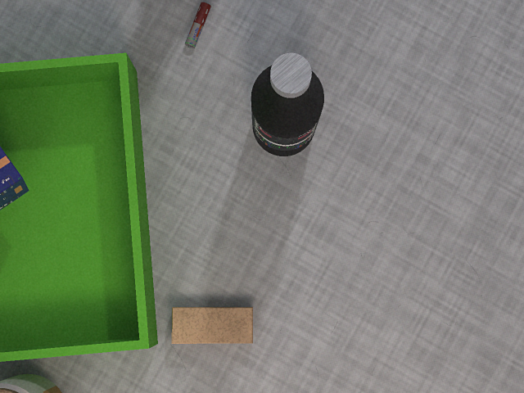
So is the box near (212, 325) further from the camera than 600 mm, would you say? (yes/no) yes
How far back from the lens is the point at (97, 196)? around 949 mm
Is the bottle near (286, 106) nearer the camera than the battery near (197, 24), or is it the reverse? the bottle
